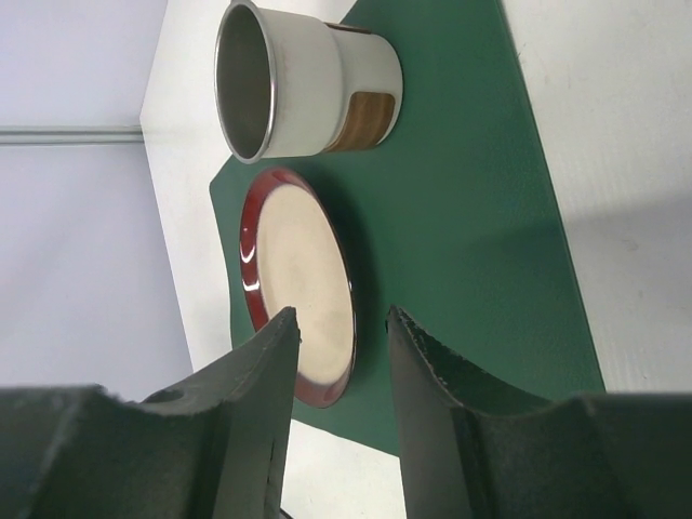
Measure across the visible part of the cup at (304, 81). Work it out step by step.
True span ≈ 10.6 cm
Opposite edges: (215, 81), (401, 81)
Apparent span = 401 − 215 = 186 px
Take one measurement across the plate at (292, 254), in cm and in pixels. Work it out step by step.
True span ≈ 19.6 cm
Opposite edges: (263, 172), (331, 404)
Apparent span = √((331 − 263)² + (404 − 172)²) = 242 px
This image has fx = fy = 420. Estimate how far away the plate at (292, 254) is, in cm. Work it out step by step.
Depth = focal length × true span ÷ apparent span = 420 × 19.6 ÷ 242 = 34.0 cm
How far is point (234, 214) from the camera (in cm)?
49.8
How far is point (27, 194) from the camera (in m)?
0.81
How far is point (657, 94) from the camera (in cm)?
14.0
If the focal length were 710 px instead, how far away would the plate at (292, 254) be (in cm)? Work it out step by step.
Depth = focal length × true span ÷ apparent span = 710 × 19.6 ÷ 242 = 57.5 cm
